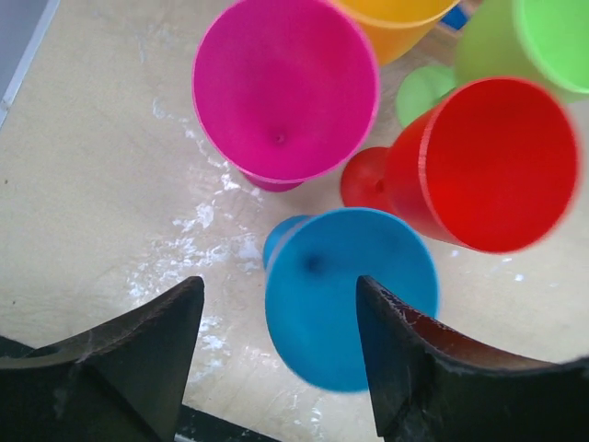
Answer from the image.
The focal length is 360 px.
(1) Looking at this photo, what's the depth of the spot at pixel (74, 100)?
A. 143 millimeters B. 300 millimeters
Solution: B. 300 millimeters
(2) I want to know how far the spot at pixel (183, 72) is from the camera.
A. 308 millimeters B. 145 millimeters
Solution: A. 308 millimeters
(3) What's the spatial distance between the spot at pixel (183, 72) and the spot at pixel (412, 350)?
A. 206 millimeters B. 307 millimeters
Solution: B. 307 millimeters
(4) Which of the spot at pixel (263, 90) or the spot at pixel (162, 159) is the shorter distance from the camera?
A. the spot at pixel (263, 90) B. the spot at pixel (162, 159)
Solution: A. the spot at pixel (263, 90)
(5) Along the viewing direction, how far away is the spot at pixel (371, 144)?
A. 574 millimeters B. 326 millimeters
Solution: B. 326 millimeters
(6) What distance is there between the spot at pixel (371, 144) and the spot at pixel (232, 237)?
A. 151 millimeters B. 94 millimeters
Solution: A. 151 millimeters
